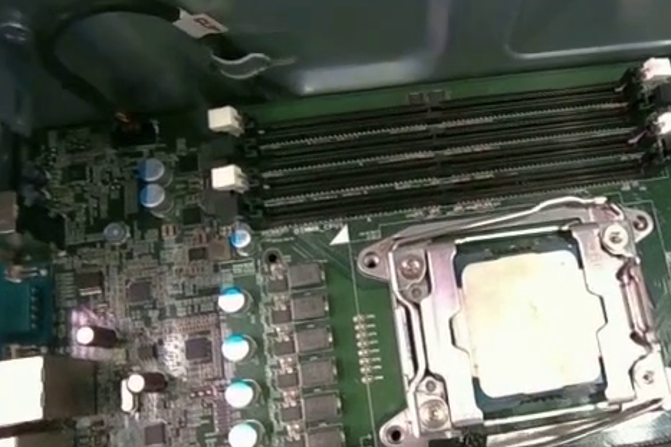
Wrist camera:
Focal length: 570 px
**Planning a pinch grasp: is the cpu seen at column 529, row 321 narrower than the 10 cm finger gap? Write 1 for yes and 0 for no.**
1

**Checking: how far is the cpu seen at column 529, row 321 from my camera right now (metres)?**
0.181

